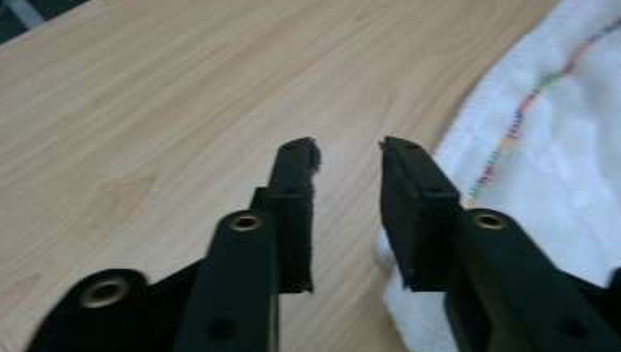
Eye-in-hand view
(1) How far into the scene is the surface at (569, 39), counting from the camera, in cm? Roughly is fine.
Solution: 22 centimeters from the camera.
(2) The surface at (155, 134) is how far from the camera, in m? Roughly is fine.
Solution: The depth is 0.21 meters.
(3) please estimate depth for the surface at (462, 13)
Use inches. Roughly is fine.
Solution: Estimated at 10 inches.
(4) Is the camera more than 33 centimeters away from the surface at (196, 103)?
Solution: No.
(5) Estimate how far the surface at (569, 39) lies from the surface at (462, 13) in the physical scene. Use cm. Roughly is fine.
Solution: It comes to 7 centimeters.
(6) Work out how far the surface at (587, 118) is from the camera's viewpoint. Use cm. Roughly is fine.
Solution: 19 centimeters from the camera.
